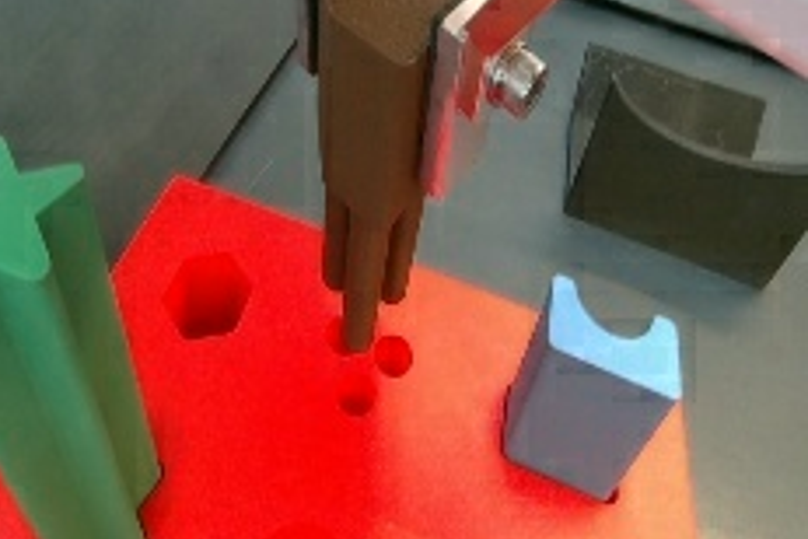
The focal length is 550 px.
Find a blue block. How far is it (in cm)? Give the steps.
Position in the image: (585, 400)
Endpoints: (557, 477), (616, 338)
Apparent size = sqrt((616 - 557)**2 + (477 - 338)**2) = 151 px
True size ~ 4.8 cm
Depth = focal length * true size / apparent size = 550 * 4.8 / 151 = 17.5 cm
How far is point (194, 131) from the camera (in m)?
0.324
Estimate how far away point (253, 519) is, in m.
0.176
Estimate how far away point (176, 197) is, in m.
0.251
